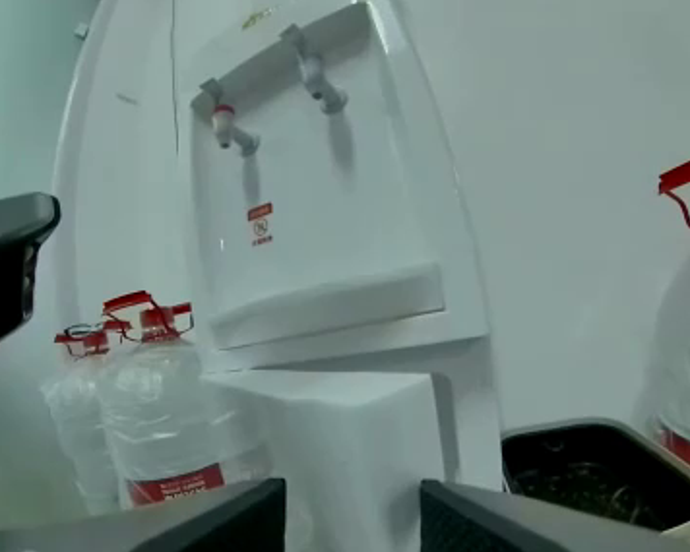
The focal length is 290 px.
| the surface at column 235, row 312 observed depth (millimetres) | 255 |
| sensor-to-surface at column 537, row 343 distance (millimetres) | 380 |
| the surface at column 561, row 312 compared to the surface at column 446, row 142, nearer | surface at column 446, row 142 |
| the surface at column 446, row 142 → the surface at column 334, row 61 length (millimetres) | 184 |
